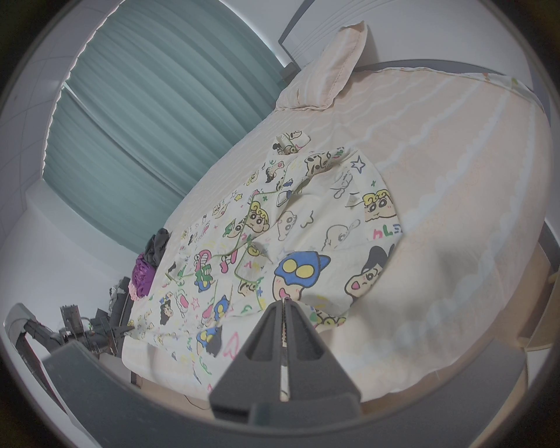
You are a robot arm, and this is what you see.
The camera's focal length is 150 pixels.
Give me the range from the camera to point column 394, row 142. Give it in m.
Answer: 0.17 m
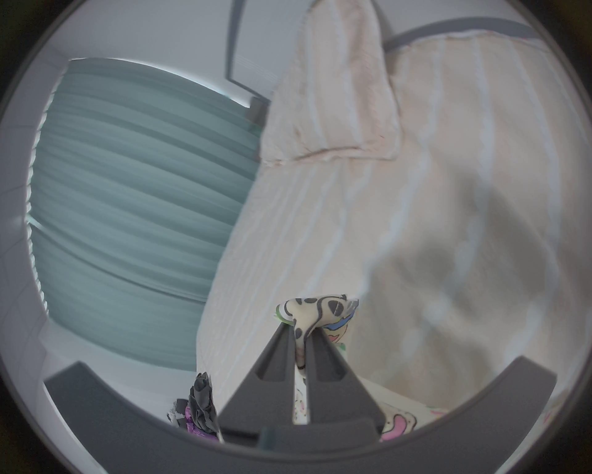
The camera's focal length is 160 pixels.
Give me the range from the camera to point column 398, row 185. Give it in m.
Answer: 0.16 m
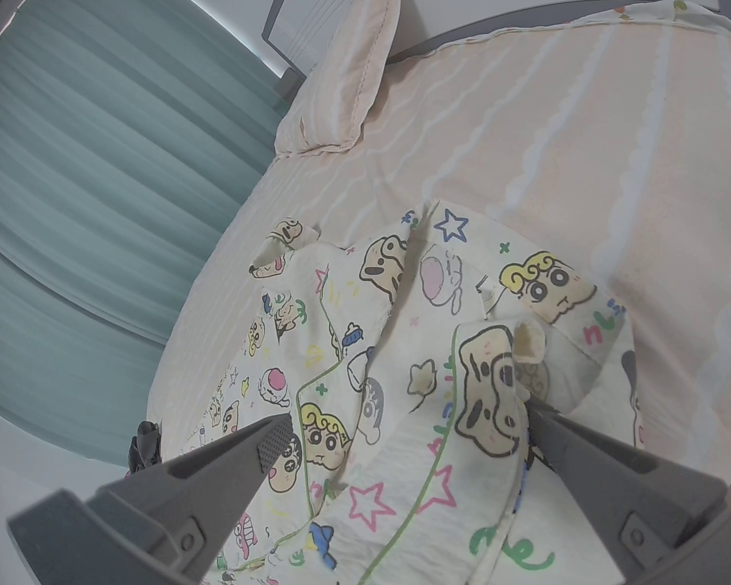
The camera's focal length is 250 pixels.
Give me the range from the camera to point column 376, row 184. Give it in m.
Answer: 0.28 m
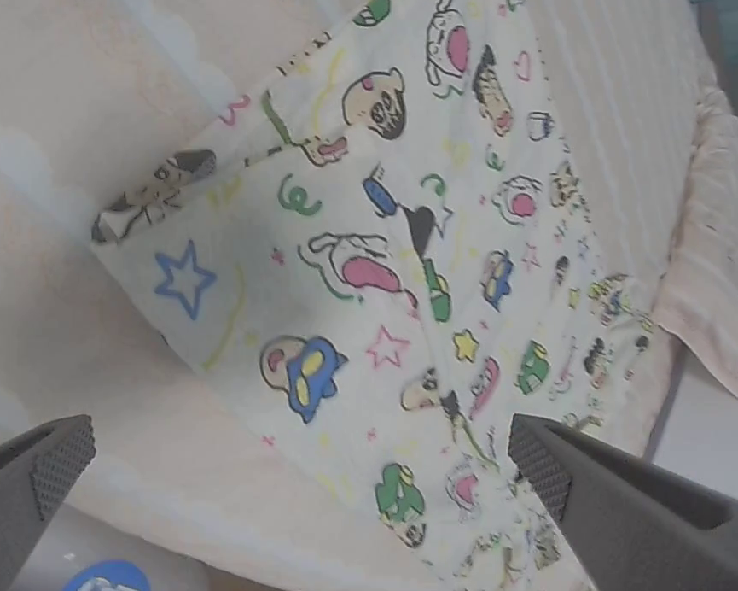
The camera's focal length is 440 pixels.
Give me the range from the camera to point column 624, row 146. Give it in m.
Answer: 0.50 m
